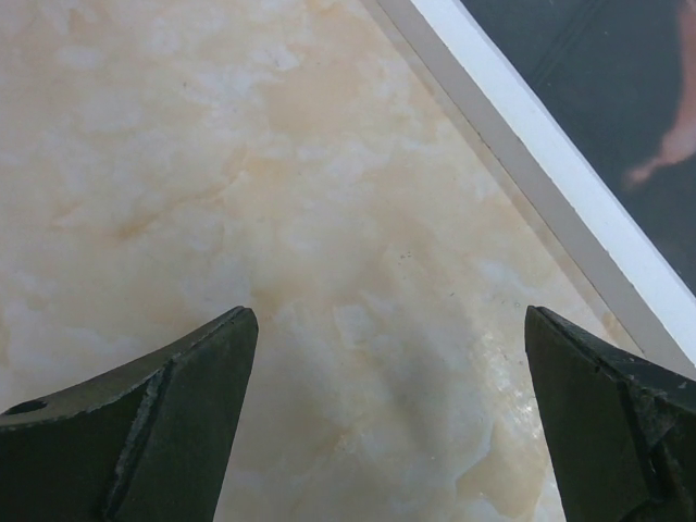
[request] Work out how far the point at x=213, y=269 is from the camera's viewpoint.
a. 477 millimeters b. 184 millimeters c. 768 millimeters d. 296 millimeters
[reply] b
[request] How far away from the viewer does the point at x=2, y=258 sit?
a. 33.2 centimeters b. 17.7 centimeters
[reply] b
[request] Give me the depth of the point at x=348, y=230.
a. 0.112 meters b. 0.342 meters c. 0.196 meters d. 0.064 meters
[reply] c
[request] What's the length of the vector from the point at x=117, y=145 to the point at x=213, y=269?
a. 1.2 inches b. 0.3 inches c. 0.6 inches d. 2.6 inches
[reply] d
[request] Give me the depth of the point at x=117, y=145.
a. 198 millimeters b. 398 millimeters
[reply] a
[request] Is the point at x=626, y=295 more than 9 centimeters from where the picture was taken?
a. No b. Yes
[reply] b
